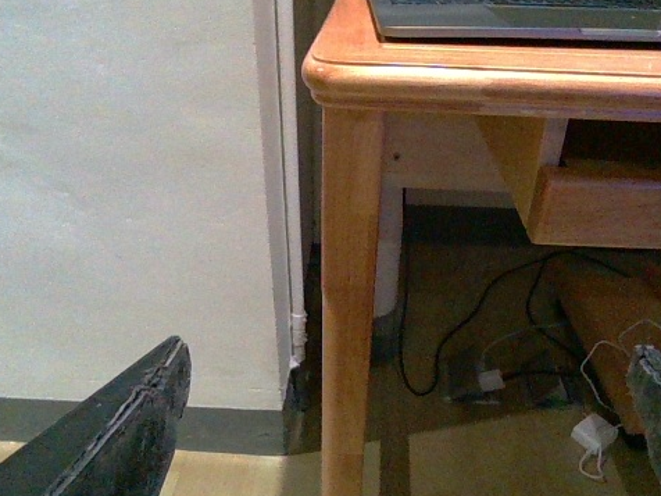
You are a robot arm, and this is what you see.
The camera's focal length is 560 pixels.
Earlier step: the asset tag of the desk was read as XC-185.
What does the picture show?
A wooden desk stands beside a white wall, with a laptop on top and cables and adapters on the floor beneath it.
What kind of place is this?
indoors, a room with a desk
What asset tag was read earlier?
XC-185
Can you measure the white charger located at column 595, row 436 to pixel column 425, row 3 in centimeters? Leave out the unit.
80.5
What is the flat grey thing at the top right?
a laptop
